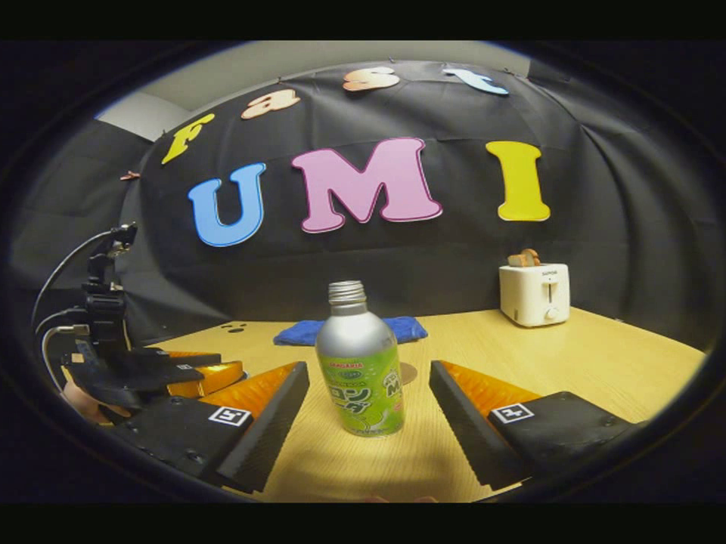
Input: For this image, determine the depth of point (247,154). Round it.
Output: Roughly 61 cm
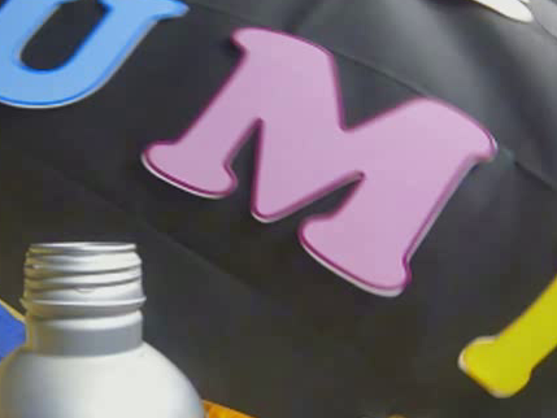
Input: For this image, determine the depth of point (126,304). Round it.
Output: Roughly 9 cm
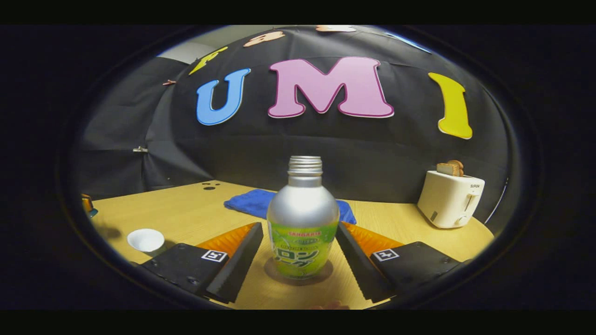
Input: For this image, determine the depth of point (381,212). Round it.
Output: Roughly 37 cm
